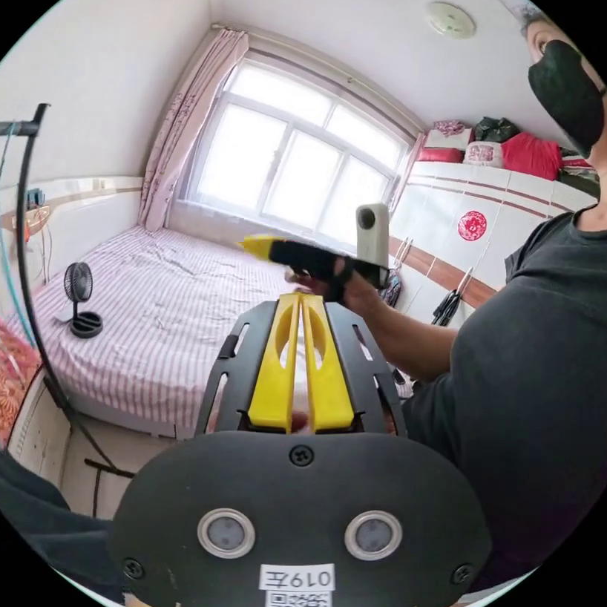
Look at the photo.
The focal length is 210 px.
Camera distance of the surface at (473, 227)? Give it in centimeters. 208.8 centimeters
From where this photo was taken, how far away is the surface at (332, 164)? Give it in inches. 127.4 inches
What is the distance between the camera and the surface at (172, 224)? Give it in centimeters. 264.3 centimeters
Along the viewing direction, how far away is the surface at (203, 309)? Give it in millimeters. 1515 millimeters
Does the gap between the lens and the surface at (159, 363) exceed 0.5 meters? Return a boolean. True
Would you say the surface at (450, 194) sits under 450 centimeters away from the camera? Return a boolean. True
